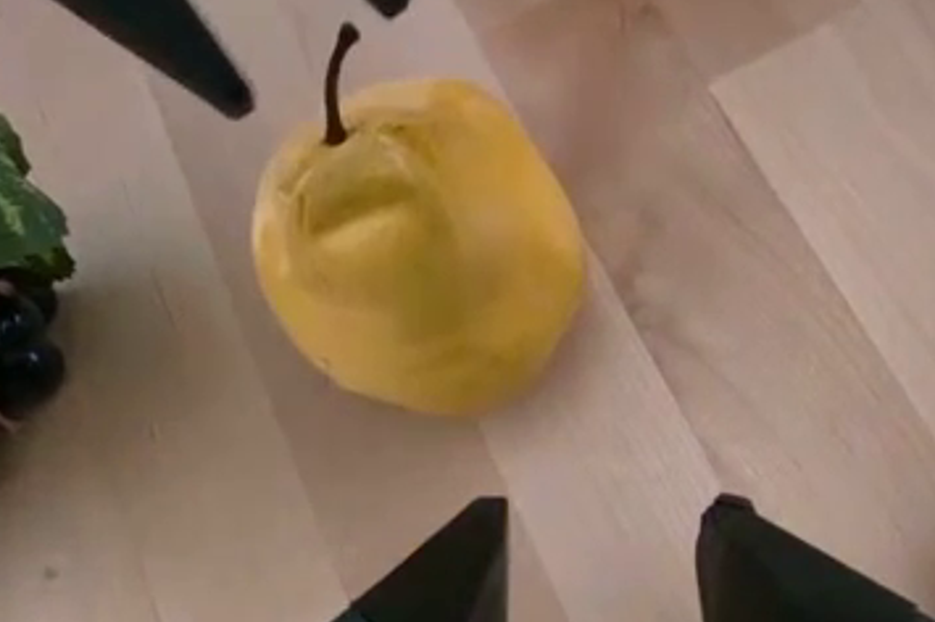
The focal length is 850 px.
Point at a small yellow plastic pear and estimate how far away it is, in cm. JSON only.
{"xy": [417, 243], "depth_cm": 16.9}
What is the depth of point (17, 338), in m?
0.216
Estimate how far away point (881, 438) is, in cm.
19.6
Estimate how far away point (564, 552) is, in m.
0.202
